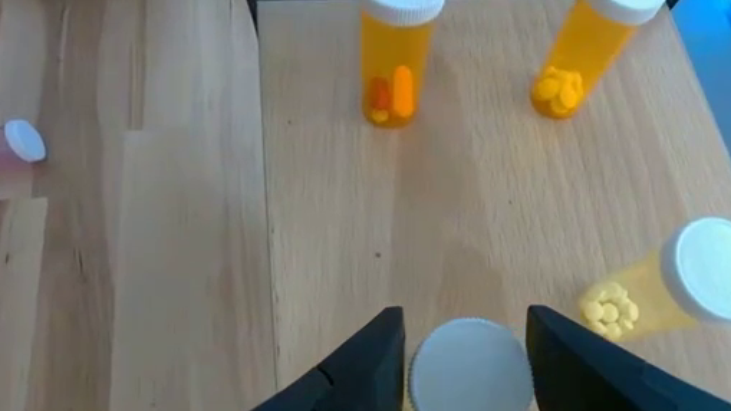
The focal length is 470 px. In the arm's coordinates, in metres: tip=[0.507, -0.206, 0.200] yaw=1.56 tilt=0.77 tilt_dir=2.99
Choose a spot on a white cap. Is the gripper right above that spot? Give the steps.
White cap: pixel (471, 387)
Where the gripper would land: (473, 323)
Gap right in the picture ≈ -0.005 m
Gap up in the picture ≈ -0.016 m
Picture right, in the arm's axes = (cos(yaw), sin(yaw)) = (cos(1.56), sin(1.56)) = (0.011, 1.000)
Picture up, in the arm's axes = (-sin(yaw), cos(yaw)) = (-1.000, 0.011)
Move = gap right × picture right + gap up × picture up = -0.005 × (0.011, 1.000) + (-0.016) × (-1.000, 0.011) = (0.016, -0.005) m
Goal = tip + move = (0.507, -0.206) + (0.016, -0.005) = (0.523, -0.211) m
Length of the move = √(0.016² + (-0.005)²) = 0.017 m
Lined up (within 0.02 m)? 0.017 < 0.02, so yes
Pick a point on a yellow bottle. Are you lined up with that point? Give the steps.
Yellow bottle: pixel (612, 7)
Where the gripper would land: (473, 323)
Gap right in the picture ≈ 0.046 m
Gap up in the picture ≈ 0.100 m
Picture right, in the arm's axes = (cos(yaw), sin(yaw)) = (cos(1.56), sin(1.56)) = (0.011, 1.000)
Picture up, in the arm's axes = (-sin(yaw), cos(yaw)) = (-1.000, 0.011)
Move = gap right × picture right + gap up × picture up = 0.046 × (0.011, 1.000) + 0.100 × (-1.000, 0.011) = (-0.099, 0.047) m
Goal = tip + move = (0.507, -0.206) + (-0.099, 0.047) = (0.408, -0.159) m
Length of the move = √((-0.099)² + 0.047²) = 0.110 m
Lined up (within 0.02 m)? 0.110 ≥ 0.02, so no
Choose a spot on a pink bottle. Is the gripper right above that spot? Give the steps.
Pink bottle: pixel (9, 145)
Where the gripper would land: (473, 323)
Gap right in the picture ≈ -0.253 m
Gap up in the picture ≈ 0.142 m
Picture right, in the arm's axes = (cos(yaw), sin(yaw)) = (cos(1.56), sin(1.56)) = (0.011, 1.000)
Picture up, in the arm's axes = (-sin(yaw), cos(yaw)) = (-1.000, 0.011)
Move = gap right × picture right + gap up × picture up = -0.253 × (0.011, 1.000) + 0.142 × (-1.000, 0.011) = (-0.145, -0.251) m
Goal = tip + move = (0.507, -0.206) + (-0.145, -0.251) = (0.362, -0.457) m
Length of the move = √((-0.145)² + (-0.251)²) = 0.290 m
Lined up (within 0.02 m)? 0.290 ≥ 0.02, so no
